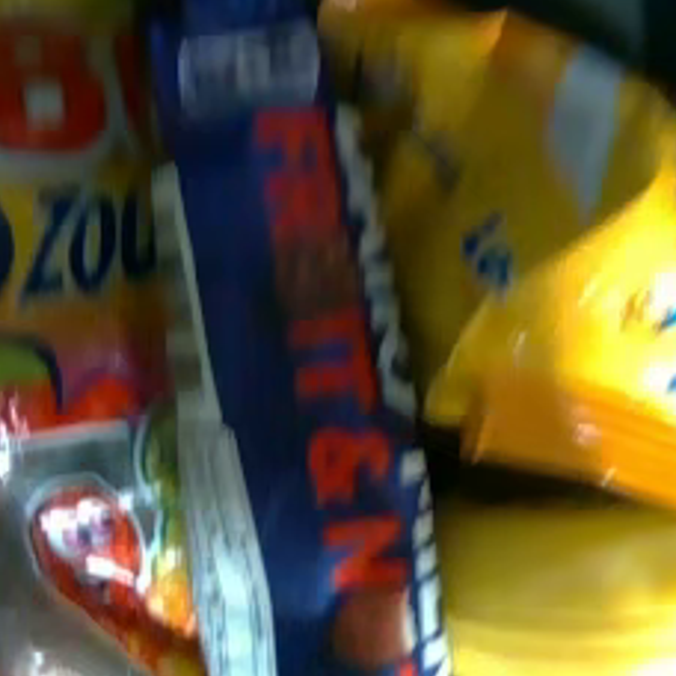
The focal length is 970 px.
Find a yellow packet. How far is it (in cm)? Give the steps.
Location: (624, 321)
Opposite edges: (500, 460), (652, 87)
Size in the image = sqrt((652 - 500)^2 + (460 - 87)^2) = 403 px
True size ≈ 4.7 cm
Distance = focal length * true size / size in the image = 970 * 4.7 / 403 = 11.3 cm
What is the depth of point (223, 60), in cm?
10.8
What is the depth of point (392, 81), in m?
0.118
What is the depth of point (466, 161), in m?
0.113
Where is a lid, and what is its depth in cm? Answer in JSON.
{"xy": [609, 600], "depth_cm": 11.1}
